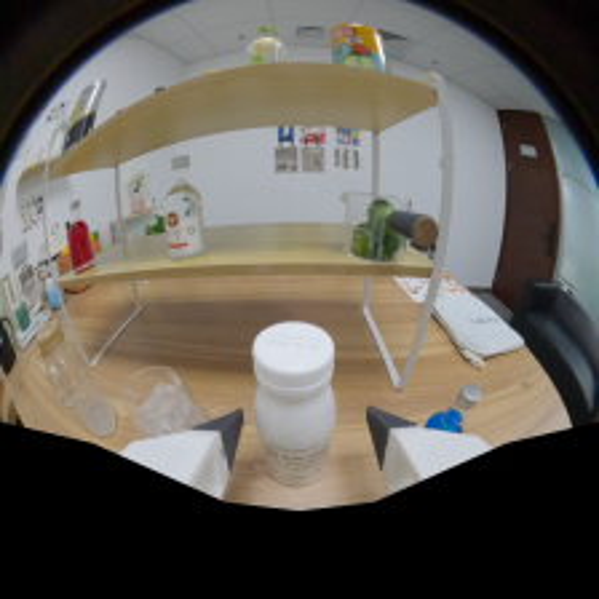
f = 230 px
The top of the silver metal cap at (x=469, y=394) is 10 cm above the tabletop.
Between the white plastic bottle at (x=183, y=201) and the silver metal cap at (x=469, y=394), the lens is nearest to the silver metal cap.
